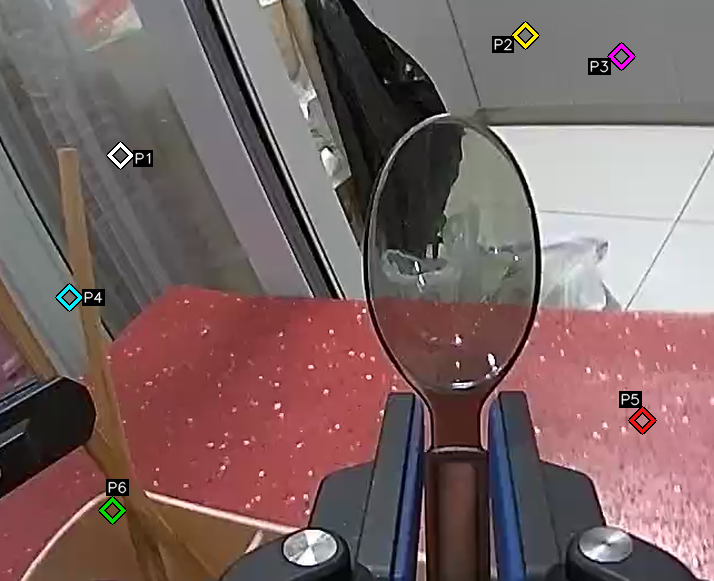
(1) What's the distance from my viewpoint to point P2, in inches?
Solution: Point P2 is at a depth of 72.4 inches.
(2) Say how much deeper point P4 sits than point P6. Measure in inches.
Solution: From the camera, point P4 is more distant than point P6 by 35.4 inches.
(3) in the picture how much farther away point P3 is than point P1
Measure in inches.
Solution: The depth offset of point P3 relative to point P1 is 37.4 inches.
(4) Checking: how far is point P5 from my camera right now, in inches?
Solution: The image puts point P5 at a depth of 12.3 inches.
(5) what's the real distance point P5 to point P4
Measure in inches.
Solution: Measured point to point, point P5 and point P4 are 39.8 inches apart.
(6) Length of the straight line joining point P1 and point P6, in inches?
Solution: Point P1 and point P6 sit about 23.4 inches from each other.
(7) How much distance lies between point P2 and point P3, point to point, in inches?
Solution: The actual distance between point P2 and point P3 is close to 11.8 inches.
